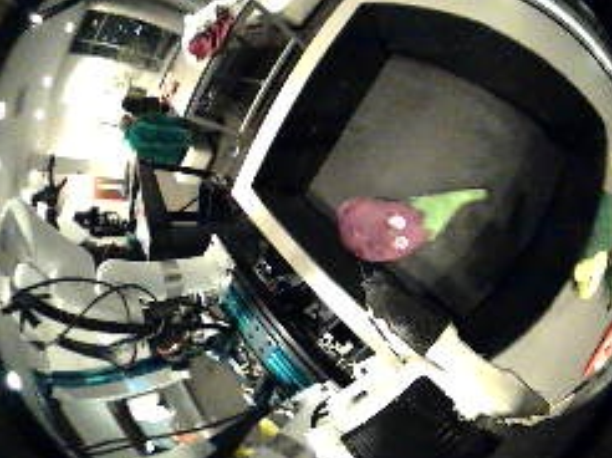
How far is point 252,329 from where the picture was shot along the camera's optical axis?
1.470ft

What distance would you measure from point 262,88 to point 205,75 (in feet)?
1.591

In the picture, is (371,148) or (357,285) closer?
(357,285)

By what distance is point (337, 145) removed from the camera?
352 mm

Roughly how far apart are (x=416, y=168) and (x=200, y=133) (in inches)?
99.18

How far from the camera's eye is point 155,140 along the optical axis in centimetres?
146.0

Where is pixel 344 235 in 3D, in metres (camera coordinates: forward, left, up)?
(0.277, -0.057, -0.010)

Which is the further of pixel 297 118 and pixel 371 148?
pixel 371 148

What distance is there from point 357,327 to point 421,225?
25.2 centimetres

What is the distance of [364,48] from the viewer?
22.8 centimetres

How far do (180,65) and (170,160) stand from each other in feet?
3.645

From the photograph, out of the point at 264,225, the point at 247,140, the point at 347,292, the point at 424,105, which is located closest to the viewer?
the point at 347,292

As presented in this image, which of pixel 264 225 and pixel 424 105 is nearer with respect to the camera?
pixel 424 105

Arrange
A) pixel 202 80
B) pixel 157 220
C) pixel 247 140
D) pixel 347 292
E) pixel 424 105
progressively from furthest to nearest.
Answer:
pixel 247 140 > pixel 202 80 > pixel 157 220 > pixel 424 105 > pixel 347 292

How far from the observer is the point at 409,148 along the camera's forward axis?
0.273 meters

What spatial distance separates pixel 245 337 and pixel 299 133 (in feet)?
1.720

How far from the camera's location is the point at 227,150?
180.9 cm

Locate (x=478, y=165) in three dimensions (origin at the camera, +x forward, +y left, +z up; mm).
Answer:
(210, -268, 93)

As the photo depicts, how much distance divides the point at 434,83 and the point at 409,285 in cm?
36.1

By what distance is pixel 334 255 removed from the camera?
0.265 m

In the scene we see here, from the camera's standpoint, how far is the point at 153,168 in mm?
957

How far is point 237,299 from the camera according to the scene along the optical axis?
0.484m

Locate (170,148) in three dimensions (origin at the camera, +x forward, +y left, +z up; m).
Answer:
(1.621, 1.459, 0.828)
